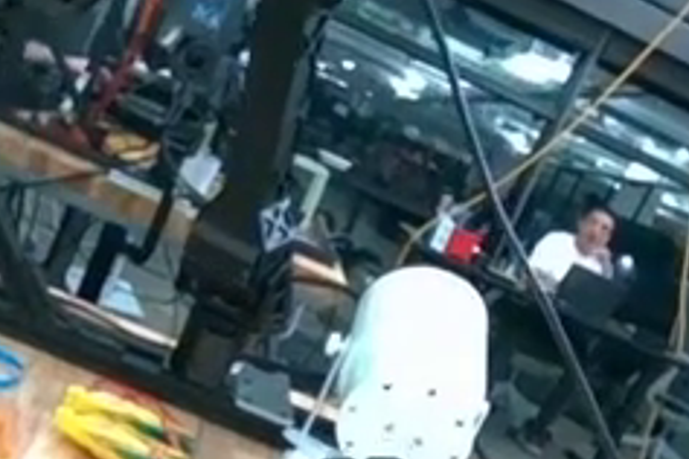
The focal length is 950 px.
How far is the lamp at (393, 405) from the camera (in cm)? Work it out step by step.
Actual size ≈ 11.1 cm
Edges: (330, 375), (472, 444)
Apparent size = √((472 - 330)² + (444 - 375)²) = 158 px
Distance = focal length × actual size / apparent size = 950 × 11.1 / 158 = 66.7 cm
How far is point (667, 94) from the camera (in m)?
4.01
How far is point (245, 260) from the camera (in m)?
0.72
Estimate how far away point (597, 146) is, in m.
4.07
